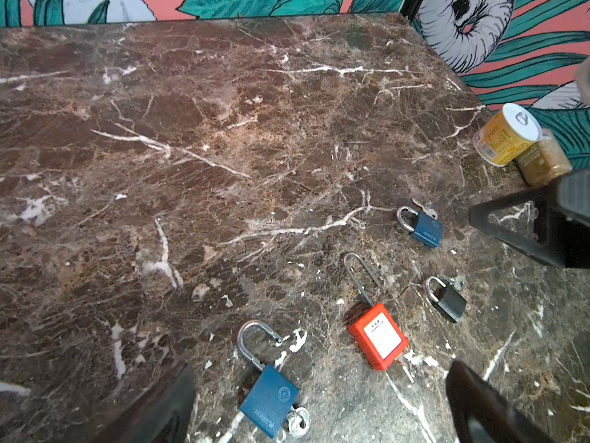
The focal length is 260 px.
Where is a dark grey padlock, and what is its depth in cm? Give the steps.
Pixel: (451, 303)
Edge pixels: (443, 275), (448, 316)
Apparent span = √((448 - 443)² + (316 - 275)²) = 41 px
Physical span ≈ 4.8 cm
Depth = focal length · physical span / apparent span = 260 · 4.8 / 41 = 30.4 cm
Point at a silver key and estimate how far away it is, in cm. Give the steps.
Pixel: (430, 211)
Edge pixels: (411, 200), (437, 216)
Apparent span = √((437 - 411)² + (216 - 200)²) = 31 px
Physical span ≈ 4.1 cm
Depth = focal length · physical span / apparent span = 260 · 4.1 / 31 = 34.4 cm
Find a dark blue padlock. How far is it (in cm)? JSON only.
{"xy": [266, 405], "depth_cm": 20.8}
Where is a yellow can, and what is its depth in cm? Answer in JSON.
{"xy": [510, 132], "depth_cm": 40.9}
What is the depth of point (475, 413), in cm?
7.9
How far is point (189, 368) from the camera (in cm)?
9.2
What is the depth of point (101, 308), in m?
0.217
